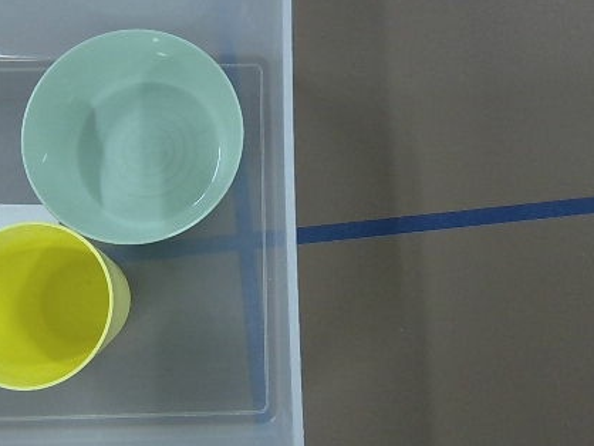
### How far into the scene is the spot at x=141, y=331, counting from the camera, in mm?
387 mm

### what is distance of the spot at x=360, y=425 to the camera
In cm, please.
38.5 cm

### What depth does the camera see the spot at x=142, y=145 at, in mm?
398 mm

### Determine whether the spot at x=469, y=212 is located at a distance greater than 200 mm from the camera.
Yes

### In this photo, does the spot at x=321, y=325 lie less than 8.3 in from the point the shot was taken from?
No

